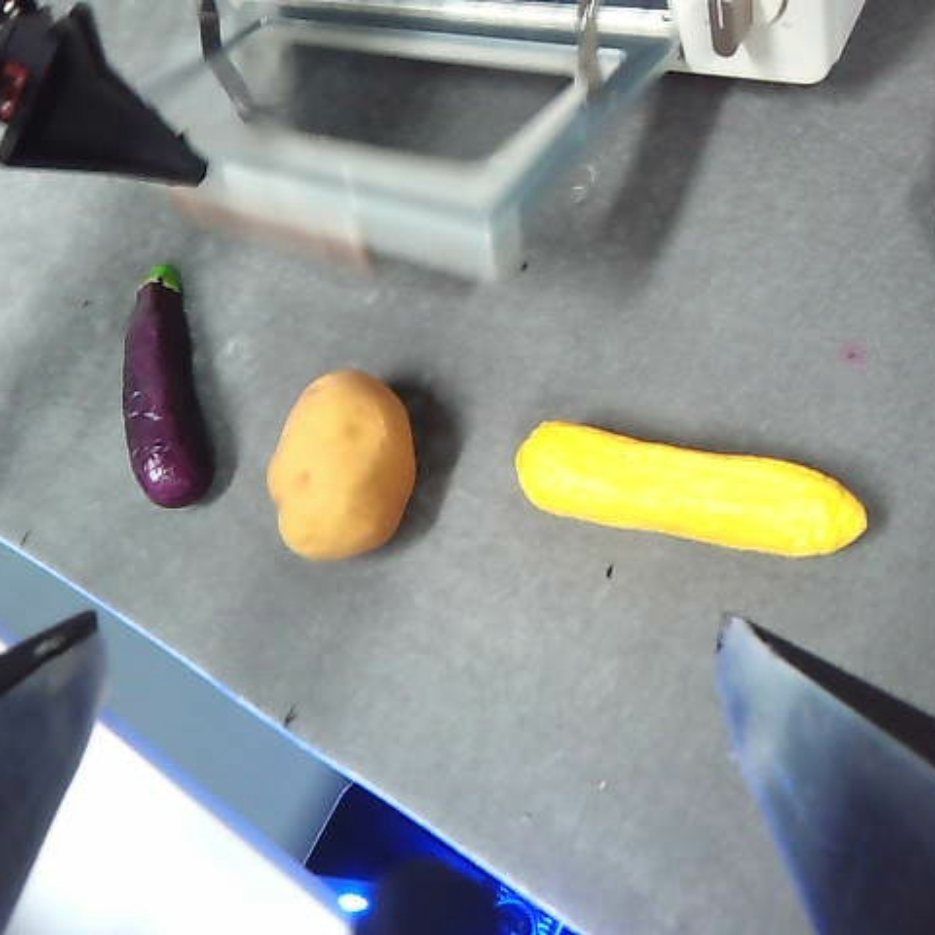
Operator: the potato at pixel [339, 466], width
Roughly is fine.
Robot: about 7 cm
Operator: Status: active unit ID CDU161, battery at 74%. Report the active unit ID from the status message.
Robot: CDU161
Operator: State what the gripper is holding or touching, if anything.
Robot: Nothing
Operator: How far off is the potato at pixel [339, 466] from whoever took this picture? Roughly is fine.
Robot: about 38 cm
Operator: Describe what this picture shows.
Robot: A toy eggplant, a potato and a long yellow vegetable lie on a grey surface between gripper jaws, with a white appliance with an open glass door behind them.
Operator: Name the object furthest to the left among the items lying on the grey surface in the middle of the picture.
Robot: A purple eggplant
